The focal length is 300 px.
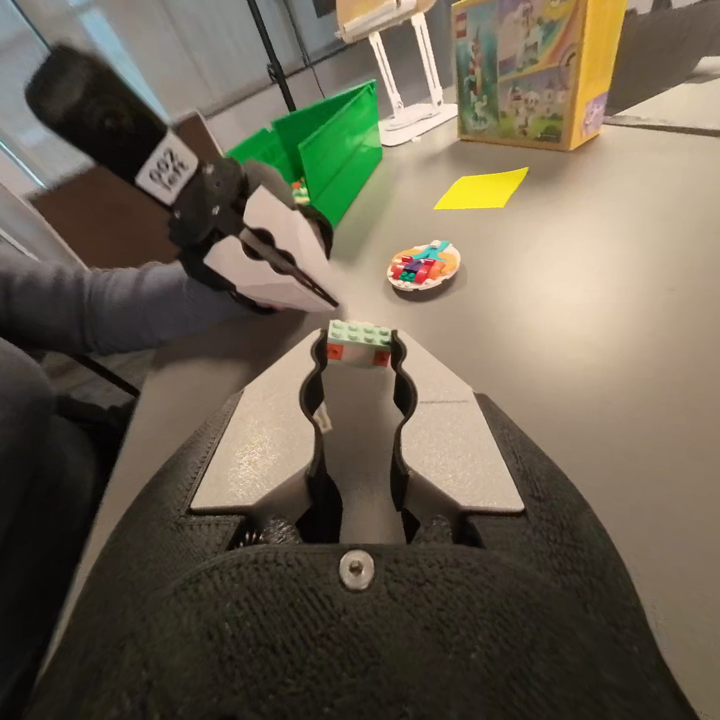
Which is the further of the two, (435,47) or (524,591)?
(435,47)

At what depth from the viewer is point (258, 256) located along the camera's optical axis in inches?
7.59

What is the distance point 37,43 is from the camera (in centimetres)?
194.4

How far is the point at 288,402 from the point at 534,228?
0.912 ft

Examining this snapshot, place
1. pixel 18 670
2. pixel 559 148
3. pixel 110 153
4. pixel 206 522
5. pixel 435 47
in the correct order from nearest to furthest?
1. pixel 206 522
2. pixel 110 153
3. pixel 18 670
4. pixel 559 148
5. pixel 435 47

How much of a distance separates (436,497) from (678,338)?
186 mm

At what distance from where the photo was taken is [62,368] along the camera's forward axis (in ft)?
6.730

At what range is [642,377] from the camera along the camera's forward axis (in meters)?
0.155

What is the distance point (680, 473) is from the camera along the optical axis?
125 millimetres

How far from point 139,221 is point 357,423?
317.4 centimetres

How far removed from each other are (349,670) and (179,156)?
0.888 ft

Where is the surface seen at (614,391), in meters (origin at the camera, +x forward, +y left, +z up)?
(0.155, -0.131, -0.016)

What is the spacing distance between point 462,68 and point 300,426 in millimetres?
530

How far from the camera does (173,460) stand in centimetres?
7.4

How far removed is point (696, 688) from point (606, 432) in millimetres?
85

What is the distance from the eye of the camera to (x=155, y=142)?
18.7 centimetres

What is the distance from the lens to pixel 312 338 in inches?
4.84

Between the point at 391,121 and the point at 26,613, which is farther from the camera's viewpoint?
the point at 391,121

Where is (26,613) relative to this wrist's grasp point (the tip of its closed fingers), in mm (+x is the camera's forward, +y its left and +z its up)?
(91, 270, -219)

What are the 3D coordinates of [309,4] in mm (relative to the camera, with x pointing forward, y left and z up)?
(2078, 344, 2447)

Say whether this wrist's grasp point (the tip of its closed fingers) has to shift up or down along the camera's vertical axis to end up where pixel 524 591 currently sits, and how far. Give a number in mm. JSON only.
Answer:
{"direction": "down", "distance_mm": 50}

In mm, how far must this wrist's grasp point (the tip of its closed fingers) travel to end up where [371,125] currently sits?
476

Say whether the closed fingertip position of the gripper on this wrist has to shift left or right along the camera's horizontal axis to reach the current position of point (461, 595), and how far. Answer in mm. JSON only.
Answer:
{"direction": "right", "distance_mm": 16}

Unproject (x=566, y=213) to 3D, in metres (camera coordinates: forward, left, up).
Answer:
(0.264, -0.180, 0.128)

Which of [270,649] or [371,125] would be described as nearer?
[270,649]

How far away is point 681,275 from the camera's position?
0.187 metres

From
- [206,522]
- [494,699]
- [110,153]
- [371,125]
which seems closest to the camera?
[494,699]
